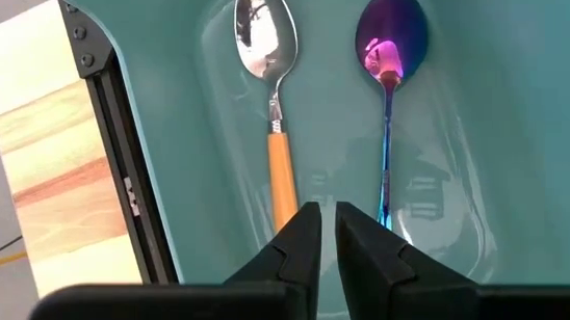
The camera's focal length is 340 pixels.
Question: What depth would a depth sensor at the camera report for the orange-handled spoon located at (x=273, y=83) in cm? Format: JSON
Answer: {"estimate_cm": 22.5}

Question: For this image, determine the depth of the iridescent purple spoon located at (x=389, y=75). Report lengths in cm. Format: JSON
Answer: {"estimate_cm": 19.9}

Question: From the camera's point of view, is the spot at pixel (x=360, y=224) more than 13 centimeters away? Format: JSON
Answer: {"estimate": false}

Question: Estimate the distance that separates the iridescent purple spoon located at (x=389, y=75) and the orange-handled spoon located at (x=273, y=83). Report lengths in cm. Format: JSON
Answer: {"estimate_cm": 7.5}

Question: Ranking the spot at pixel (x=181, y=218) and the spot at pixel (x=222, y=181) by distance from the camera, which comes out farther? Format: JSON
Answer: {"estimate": "spot at pixel (x=222, y=181)"}

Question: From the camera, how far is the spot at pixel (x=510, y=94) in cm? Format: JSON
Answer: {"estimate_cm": 15.4}

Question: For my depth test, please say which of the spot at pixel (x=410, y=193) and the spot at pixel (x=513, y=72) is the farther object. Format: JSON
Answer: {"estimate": "spot at pixel (x=410, y=193)"}

